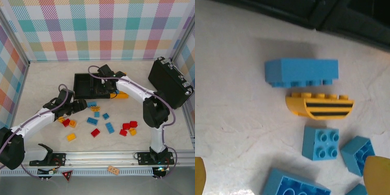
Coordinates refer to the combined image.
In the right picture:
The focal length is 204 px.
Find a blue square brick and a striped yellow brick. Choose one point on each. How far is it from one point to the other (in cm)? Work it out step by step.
Blue square brick: pixel (320, 142), depth: about 20.3 cm
Striped yellow brick: pixel (320, 107), depth: about 18.6 cm
Offset in the image plane: about 3.7 cm
Depth offset = 20.3 - 18.6 = 1.7 cm
Straight-line distance = sqrt(offset in the image plane^2 + depth offset^2) = sqrt(3.7^2 + 1.7^2) = 4.1 cm
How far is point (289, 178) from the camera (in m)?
0.18
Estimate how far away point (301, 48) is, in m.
0.21
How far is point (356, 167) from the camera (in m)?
0.23
